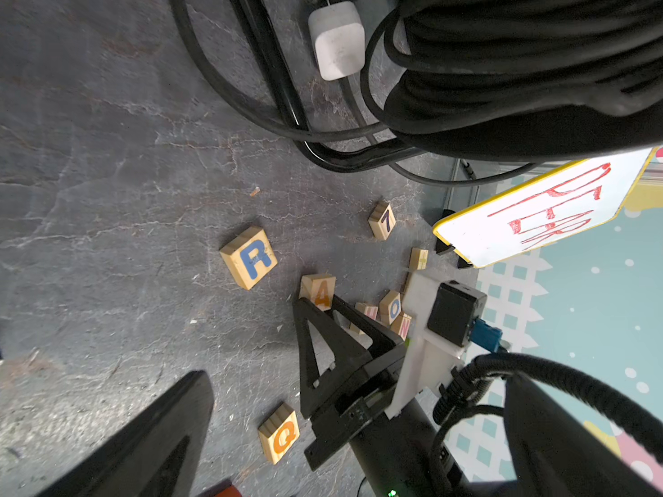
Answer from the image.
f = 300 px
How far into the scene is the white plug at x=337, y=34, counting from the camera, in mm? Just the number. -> 210
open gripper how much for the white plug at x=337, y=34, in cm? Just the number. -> 3.8
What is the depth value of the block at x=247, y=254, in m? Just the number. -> 0.204
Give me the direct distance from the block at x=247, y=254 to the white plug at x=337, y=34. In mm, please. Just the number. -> 155
